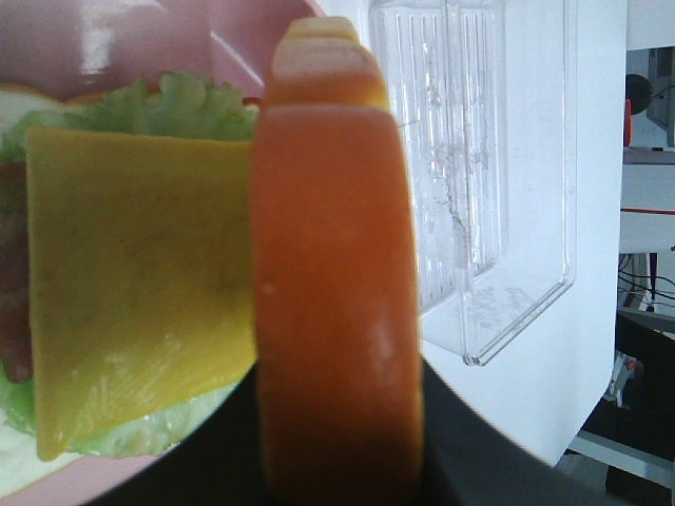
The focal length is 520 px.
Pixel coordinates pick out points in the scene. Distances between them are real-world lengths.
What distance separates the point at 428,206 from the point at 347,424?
20.9cm

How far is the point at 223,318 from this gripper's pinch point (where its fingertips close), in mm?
55

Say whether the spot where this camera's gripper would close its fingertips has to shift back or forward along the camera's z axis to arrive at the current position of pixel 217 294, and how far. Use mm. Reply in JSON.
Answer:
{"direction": "forward", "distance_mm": 40}

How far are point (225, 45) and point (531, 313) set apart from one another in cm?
22.8

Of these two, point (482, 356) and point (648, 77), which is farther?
point (648, 77)

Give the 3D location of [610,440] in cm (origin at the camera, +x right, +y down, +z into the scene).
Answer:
(91.2, 70.0, 174.8)

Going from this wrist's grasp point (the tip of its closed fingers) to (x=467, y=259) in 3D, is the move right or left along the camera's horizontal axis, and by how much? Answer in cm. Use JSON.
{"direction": "right", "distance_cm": 6.2}

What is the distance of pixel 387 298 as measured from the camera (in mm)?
61

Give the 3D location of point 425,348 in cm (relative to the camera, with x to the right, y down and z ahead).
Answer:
(5.6, 7.4, 32.3)

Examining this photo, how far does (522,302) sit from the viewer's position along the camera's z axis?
321 mm

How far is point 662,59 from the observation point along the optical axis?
2407 millimetres

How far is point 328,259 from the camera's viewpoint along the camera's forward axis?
59 mm

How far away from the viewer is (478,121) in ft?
1.096

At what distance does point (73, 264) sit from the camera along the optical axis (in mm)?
129

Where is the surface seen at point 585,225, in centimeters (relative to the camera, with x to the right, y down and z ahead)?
(24.3, -0.5, 50.9)

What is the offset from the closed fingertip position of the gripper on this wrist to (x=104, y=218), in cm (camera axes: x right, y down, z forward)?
(-5.9, -3.5, 1.4)

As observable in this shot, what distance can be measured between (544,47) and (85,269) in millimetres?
300

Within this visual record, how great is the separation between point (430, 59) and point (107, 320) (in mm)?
223

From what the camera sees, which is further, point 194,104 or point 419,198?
point 419,198

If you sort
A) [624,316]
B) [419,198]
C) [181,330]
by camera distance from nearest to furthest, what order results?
[181,330] < [419,198] < [624,316]

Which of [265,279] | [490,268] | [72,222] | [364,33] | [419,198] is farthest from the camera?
[490,268]

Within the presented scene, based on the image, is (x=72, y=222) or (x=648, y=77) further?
(x=648, y=77)

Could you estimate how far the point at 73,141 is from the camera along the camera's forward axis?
0.128m

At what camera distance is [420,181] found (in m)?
0.267

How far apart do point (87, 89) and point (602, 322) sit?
58.1 centimetres

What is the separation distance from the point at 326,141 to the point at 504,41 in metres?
0.327

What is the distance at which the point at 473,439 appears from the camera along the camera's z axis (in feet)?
0.244
